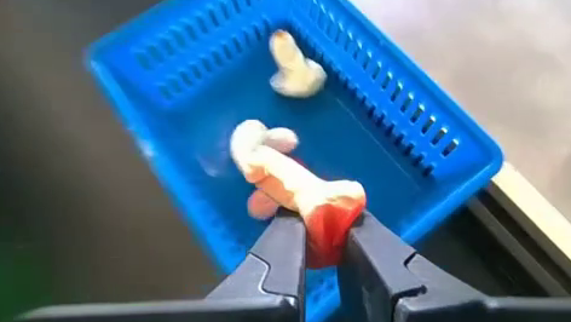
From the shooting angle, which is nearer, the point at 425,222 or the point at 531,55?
the point at 425,222

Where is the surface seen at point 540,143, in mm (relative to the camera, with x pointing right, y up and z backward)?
(708, 49, -1074)

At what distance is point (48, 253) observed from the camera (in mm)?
207

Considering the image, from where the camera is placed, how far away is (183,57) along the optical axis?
0.208m

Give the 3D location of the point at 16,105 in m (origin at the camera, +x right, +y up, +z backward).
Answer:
(-0.163, 0.034, -0.239)

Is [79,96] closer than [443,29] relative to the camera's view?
Yes

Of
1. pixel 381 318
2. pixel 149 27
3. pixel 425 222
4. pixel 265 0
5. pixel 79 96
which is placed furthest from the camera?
pixel 79 96

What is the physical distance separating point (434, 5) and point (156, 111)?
1271 mm

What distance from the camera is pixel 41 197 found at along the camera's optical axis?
0.218 metres

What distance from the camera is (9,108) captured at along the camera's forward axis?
0.784 feet

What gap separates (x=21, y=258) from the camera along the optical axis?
8.16 inches

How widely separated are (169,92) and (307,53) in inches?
3.18

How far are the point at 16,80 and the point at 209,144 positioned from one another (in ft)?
0.444

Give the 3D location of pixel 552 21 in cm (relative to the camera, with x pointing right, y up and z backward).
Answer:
(84.4, 44.2, -121.2)

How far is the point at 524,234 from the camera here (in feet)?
0.586

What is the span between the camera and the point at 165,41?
0.196 meters

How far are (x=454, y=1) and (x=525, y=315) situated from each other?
4.690 feet

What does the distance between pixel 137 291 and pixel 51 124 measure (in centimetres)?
11.4

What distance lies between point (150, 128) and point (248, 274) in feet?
0.404

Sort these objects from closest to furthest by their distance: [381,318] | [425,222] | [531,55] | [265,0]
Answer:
[381,318] < [425,222] < [265,0] < [531,55]

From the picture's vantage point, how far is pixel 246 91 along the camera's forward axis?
0.750ft

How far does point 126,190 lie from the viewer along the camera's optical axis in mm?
217

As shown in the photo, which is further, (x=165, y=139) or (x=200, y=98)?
(x=200, y=98)
